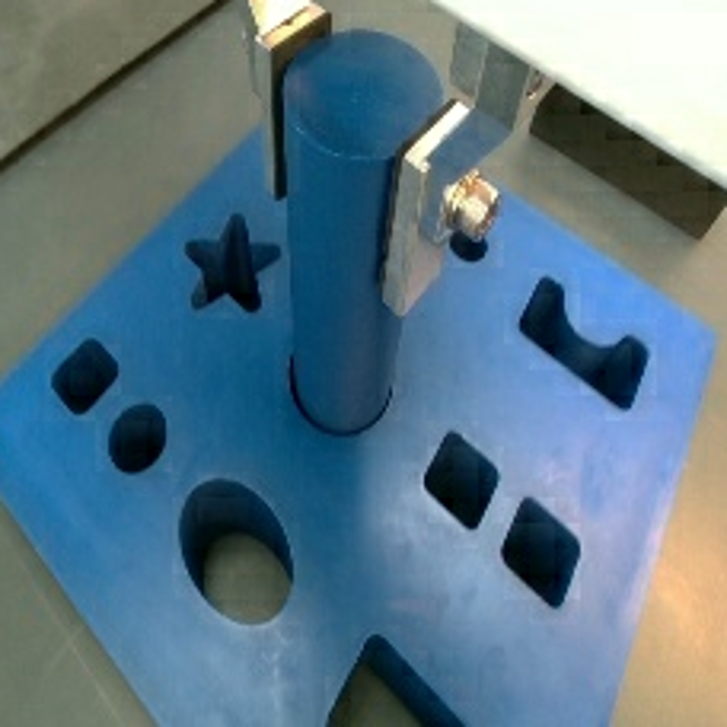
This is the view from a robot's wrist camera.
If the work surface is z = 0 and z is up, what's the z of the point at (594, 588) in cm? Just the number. 5.0
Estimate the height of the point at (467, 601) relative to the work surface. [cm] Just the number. 4.9
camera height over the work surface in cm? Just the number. 22.3
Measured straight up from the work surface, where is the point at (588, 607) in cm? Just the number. 4.9
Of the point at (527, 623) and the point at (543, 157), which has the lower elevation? point at (543, 157)
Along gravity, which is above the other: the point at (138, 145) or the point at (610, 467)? point at (610, 467)
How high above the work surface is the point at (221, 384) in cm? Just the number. 4.9
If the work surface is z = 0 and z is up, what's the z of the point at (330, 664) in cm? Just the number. 4.9
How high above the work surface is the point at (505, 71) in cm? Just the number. 16.6
